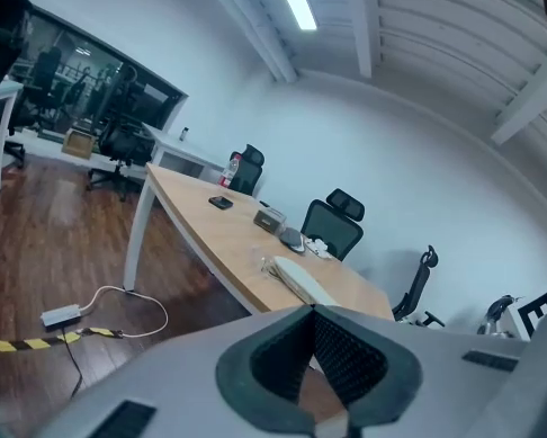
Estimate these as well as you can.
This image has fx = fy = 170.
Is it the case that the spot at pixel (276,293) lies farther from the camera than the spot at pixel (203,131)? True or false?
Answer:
False
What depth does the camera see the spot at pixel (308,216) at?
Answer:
~1.37 m
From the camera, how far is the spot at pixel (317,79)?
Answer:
~2.11 m
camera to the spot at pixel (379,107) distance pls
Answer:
~1.62 m
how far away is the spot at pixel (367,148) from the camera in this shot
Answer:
~1.68 m
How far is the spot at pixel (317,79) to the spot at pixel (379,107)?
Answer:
~1.10 m
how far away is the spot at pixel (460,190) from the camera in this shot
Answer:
~1.13 m
